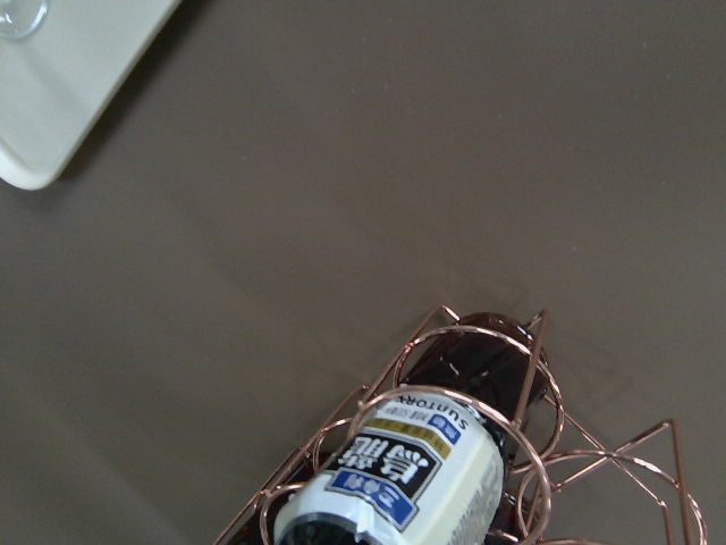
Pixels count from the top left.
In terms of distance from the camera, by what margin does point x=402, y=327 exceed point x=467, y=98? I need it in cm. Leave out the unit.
6.7

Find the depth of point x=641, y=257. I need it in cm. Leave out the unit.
28.0

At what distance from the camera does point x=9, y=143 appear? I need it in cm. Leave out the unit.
36.0

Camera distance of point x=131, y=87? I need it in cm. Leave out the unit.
32.0

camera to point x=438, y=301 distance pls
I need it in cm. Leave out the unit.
32.3

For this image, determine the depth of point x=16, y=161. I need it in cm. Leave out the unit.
36.2

